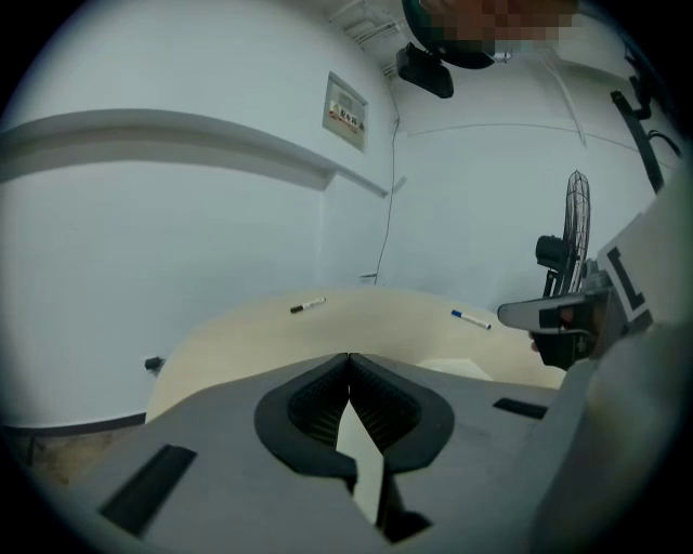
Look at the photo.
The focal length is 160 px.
1. I'm trying to tell which is farther from the camera, the spot at (221, 271) or the spot at (408, 195).
The spot at (408, 195).
2. I need to know which is nearer the camera, the spot at (252, 133) or the spot at (321, 131).
The spot at (252, 133).
3. How much distance separates the camera from the spot at (221, 223) in cm?
66.7 centimeters.
4. Camera distance of the spot at (259, 318) in cm?
44.1 centimeters.
5. How far away does the spot at (198, 310) sit from the point where this was shot in cm?
63.3 centimeters.
6. What's the as-the-crow-flies distance from the spot at (221, 223) to the spot at (252, 133) in cm?
46.6 centimeters.
